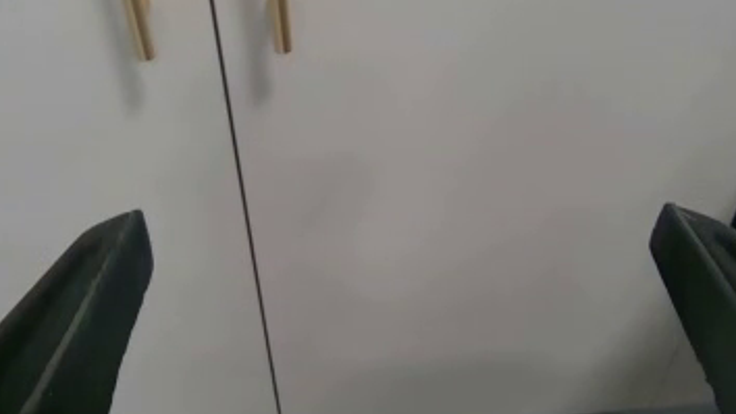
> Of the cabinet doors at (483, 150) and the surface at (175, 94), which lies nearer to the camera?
The surface at (175, 94) is closer.
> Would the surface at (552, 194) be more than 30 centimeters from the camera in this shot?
Yes.
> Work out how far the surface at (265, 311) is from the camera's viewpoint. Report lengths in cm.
The depth is 56.0 centimeters.
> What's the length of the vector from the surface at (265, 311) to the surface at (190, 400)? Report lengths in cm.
They're about 13.5 centimeters apart.
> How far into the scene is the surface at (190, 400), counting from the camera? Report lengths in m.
Its depth is about 0.616 meters.
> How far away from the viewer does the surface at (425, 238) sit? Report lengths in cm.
53.4 centimeters, roughly.
